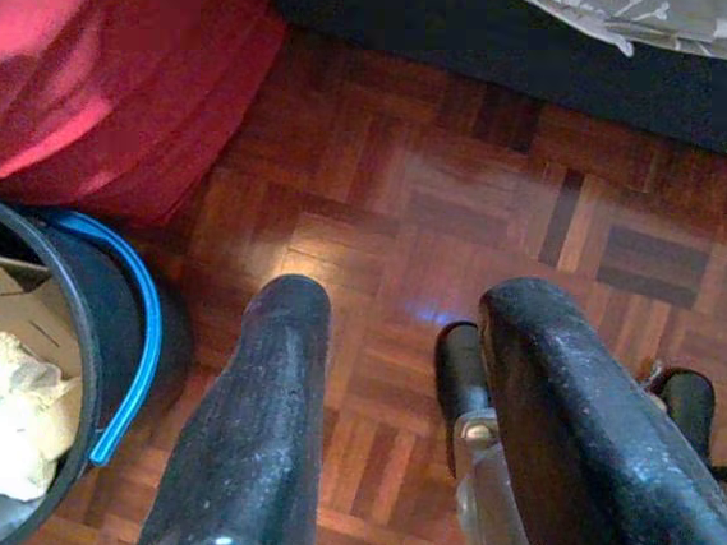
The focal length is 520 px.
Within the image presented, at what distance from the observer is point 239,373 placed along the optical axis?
0.067m

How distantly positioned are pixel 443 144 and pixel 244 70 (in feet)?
0.856

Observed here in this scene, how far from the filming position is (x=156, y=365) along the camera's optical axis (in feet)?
1.605

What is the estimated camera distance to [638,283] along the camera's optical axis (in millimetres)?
649

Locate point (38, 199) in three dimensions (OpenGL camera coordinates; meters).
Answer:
(-0.295, 0.066, -0.466)

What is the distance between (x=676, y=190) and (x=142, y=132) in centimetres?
63.2

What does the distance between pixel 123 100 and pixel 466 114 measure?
1.329 feet

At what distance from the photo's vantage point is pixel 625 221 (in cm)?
65.1

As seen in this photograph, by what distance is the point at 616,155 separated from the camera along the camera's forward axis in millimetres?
652

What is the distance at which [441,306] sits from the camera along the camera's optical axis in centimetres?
66.2

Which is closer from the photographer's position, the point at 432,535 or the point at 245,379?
the point at 245,379

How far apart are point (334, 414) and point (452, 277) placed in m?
0.235

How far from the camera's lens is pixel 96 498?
68.5 cm

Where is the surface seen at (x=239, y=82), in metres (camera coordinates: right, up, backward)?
(-0.147, 0.226, -0.609)

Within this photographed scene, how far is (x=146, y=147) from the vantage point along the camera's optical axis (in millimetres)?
518

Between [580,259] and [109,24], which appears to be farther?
[580,259]

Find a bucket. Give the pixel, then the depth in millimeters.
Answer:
(109, 338), 417 millimeters

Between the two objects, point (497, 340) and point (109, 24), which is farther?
point (109, 24)
